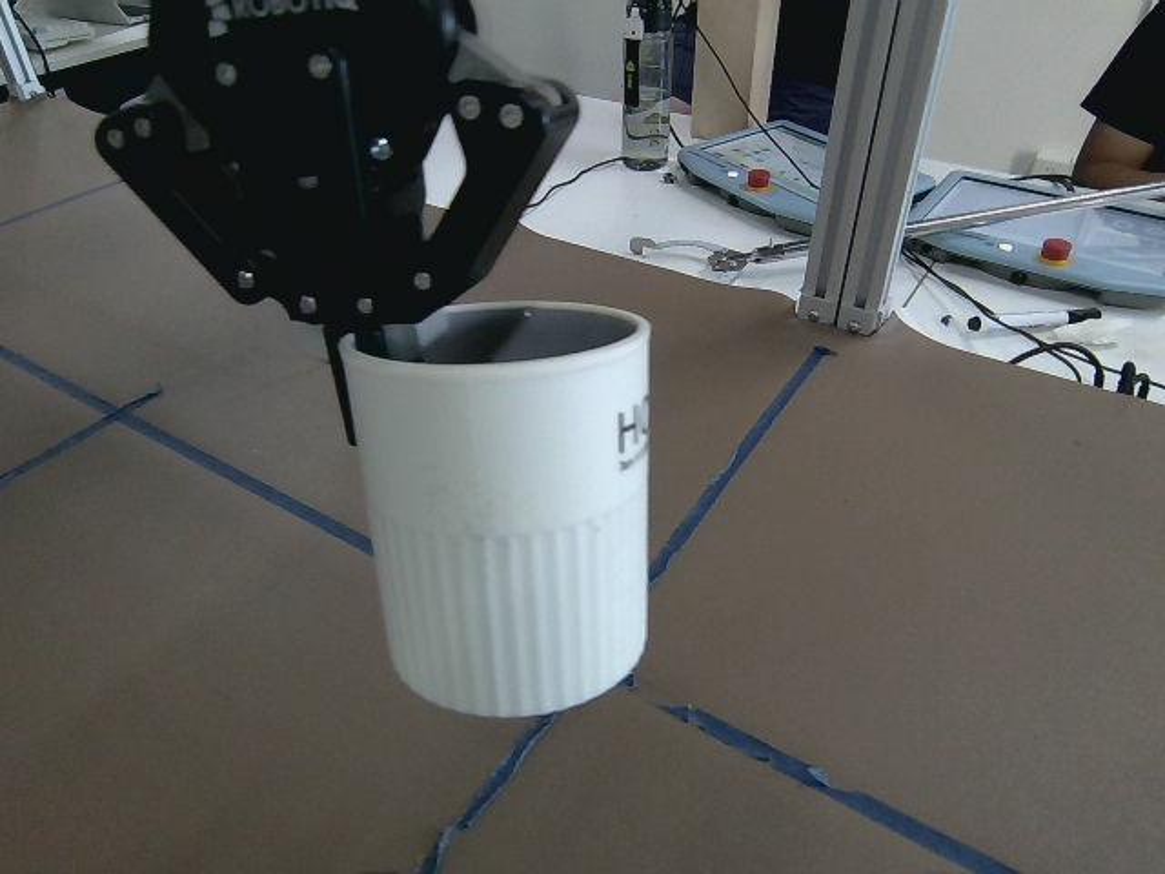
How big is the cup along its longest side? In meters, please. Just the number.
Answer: 0.112
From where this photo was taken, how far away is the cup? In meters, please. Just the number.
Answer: 0.190
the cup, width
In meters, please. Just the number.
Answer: 0.071
